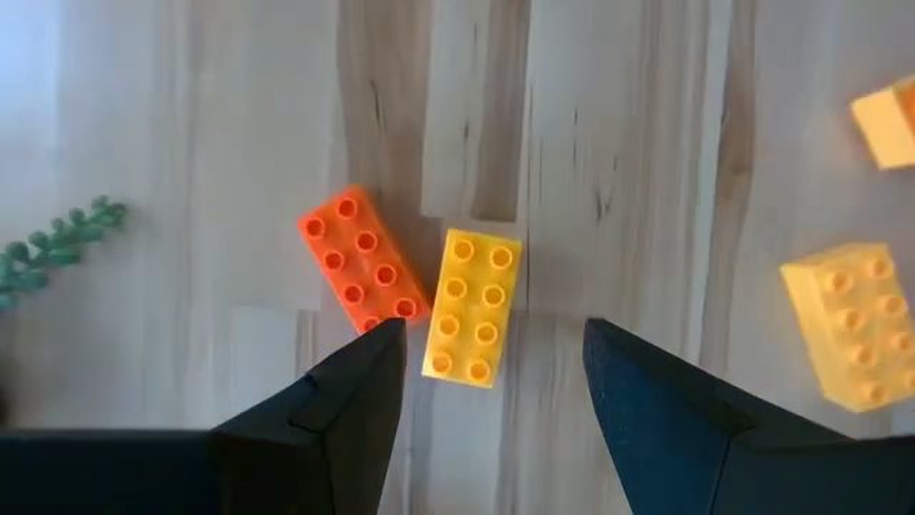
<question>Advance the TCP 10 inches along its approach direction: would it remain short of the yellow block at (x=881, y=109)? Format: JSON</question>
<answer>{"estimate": false}</answer>
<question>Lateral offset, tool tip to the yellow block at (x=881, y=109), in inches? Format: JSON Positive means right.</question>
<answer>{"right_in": 6.4}</answer>
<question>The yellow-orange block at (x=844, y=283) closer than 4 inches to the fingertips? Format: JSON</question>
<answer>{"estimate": false}</answer>
